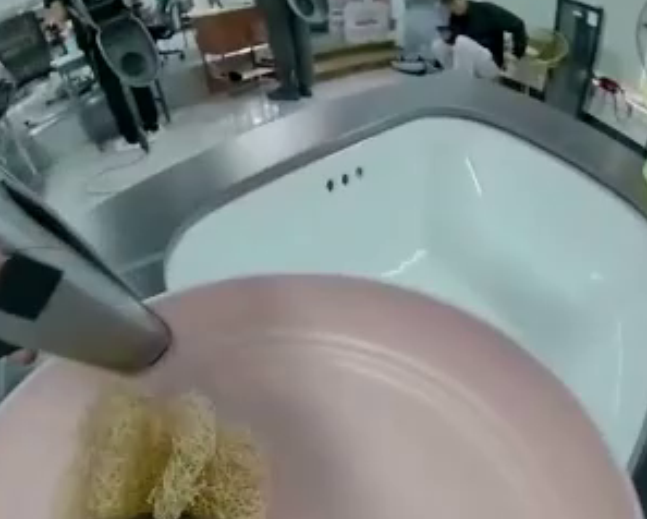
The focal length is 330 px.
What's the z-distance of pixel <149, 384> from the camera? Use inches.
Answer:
4.3 inches
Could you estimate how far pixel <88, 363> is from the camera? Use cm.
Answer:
8.5 centimetres
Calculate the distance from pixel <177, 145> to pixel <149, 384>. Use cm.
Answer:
245.5 centimetres
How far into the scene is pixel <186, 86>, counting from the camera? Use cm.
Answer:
280.7 centimetres
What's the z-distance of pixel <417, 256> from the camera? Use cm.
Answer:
40.6 centimetres
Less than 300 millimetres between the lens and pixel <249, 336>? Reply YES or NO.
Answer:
YES
